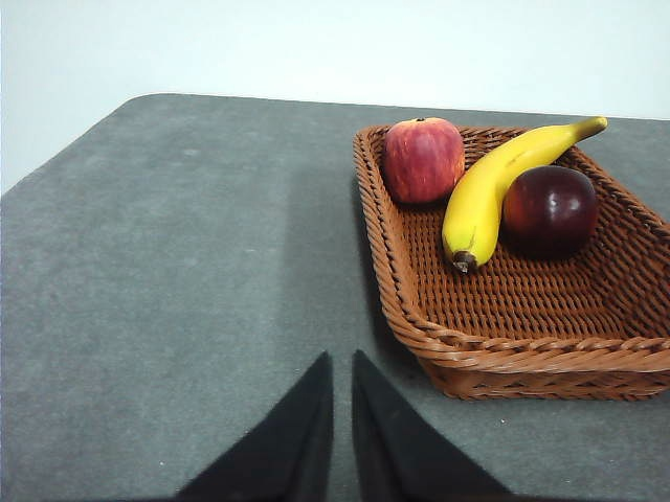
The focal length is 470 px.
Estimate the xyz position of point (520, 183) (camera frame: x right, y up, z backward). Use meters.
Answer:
(0.126, 0.048, -0.339)

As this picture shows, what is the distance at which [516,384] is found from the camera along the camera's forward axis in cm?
23.8

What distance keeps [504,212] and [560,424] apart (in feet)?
0.514

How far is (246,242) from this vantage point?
0.373m

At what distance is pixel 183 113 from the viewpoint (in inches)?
25.19

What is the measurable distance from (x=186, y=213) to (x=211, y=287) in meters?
0.107

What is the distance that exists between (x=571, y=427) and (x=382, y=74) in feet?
1.791

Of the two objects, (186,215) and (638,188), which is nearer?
(186,215)

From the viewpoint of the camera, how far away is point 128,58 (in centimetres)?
64.6

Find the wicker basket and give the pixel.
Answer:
(420, 314)

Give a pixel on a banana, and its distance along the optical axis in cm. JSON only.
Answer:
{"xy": [492, 188], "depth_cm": 35.4}

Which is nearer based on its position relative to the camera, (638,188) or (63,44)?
(638,188)

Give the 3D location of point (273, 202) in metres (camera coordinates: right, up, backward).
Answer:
(-0.063, 0.045, -0.430)

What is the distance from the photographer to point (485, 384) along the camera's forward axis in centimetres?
23.6

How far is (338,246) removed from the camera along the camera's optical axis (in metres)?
0.374

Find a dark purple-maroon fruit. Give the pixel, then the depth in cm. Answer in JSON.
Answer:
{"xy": [552, 209], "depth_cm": 31.9}

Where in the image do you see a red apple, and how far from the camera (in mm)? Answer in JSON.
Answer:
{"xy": [424, 158], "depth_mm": 364}

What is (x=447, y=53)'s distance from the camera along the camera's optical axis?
2.152 ft

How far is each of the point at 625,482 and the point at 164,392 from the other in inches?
9.00

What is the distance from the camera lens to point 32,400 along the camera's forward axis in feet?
0.792

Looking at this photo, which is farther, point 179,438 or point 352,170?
point 352,170
